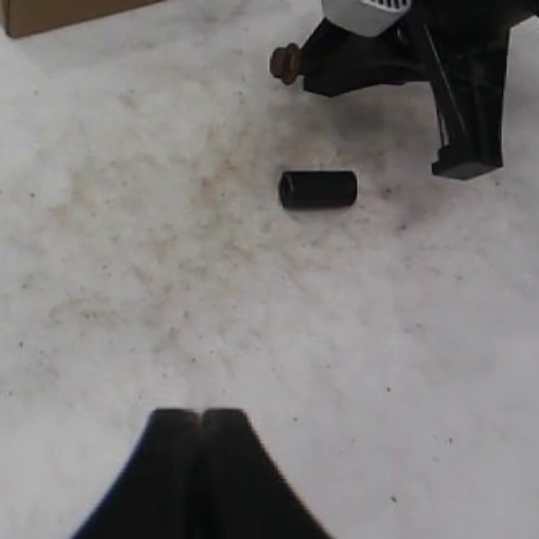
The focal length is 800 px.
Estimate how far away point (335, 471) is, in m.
0.322
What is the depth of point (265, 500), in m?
0.089
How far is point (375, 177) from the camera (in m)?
0.406
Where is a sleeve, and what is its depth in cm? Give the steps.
Location: (315, 189)
Opposite edges: (278, 190), (356, 190)
Size in pixels = 356 - 278 = 78 px
Actual size ≈ 3.7 cm
Distance from the camera = focal length × actual size / size in pixels = 800 × 3.7 / 78 = 37.9 cm
